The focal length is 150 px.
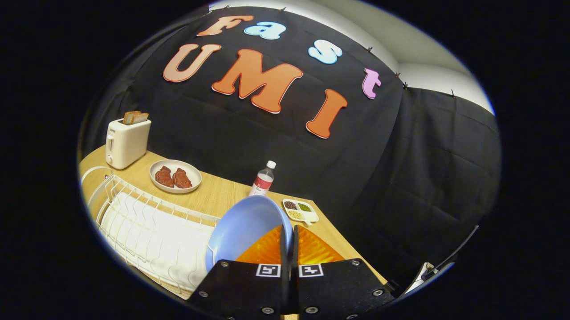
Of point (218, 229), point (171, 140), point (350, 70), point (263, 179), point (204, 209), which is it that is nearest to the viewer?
point (218, 229)

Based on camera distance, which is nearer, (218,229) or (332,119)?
(218,229)

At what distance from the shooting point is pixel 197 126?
550 mm

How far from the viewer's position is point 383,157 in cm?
82.7

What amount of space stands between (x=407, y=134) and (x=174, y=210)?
122.2cm

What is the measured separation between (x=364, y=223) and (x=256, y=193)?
0.757m

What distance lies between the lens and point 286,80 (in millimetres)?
573

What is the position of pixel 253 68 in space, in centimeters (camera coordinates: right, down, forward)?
(-16.5, -51.6, 51.1)

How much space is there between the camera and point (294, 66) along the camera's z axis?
0.552 metres

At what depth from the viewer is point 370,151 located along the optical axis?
81.4cm

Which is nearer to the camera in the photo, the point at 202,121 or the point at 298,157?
the point at 202,121

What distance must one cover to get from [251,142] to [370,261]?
109.6 cm

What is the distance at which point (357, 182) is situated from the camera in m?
0.854

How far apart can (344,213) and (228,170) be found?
2.606ft

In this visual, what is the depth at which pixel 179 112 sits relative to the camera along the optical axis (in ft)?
1.638

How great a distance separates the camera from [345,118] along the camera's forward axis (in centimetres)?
72.3

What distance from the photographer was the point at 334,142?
752 millimetres

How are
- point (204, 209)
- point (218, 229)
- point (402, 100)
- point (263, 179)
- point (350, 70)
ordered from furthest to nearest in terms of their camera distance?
point (402, 100), point (350, 70), point (263, 179), point (204, 209), point (218, 229)

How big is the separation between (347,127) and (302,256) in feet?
2.615

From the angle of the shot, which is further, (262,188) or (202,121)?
(202,121)

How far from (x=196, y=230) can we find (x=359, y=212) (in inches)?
36.38

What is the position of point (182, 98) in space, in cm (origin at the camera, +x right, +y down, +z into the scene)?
(-50.1, -36.8, 47.7)

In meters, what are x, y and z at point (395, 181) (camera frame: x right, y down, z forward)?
(0.658, 0.112, 0.728)
